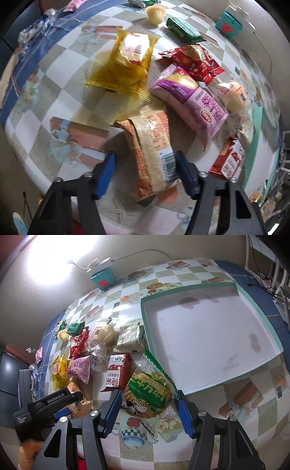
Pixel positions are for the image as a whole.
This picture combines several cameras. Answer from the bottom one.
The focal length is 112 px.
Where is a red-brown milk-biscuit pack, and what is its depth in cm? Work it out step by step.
Position in the image: (118, 372)
Endpoints: (107, 370), (130, 372)
Size in pixels = sqrt((130 - 107)^2 + (372 - 370)^2) = 23 px
True size ≈ 4.4 cm
Distance = focal length * true size / size in pixels = 112 * 4.4 / 23 = 21.4 cm
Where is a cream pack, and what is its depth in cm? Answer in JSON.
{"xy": [130, 339], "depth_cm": 21.6}
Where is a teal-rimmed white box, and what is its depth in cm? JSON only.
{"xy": [208, 336], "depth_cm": 18.9}
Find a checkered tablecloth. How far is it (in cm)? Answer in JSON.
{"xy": [181, 276], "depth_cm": 27.7}
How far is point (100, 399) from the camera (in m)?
0.21
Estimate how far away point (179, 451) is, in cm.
13.4
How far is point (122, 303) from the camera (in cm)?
30.1
